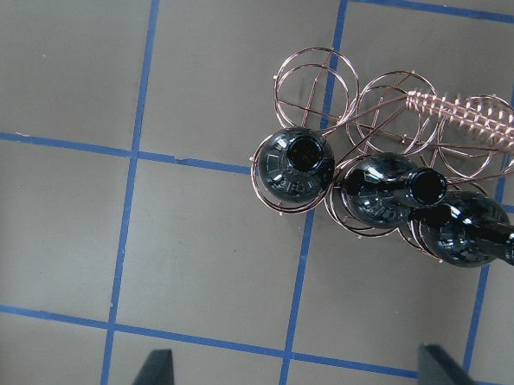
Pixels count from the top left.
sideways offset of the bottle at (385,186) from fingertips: 9 centimetres right
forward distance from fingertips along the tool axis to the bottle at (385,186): 18 centimetres
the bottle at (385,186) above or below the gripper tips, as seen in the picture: above
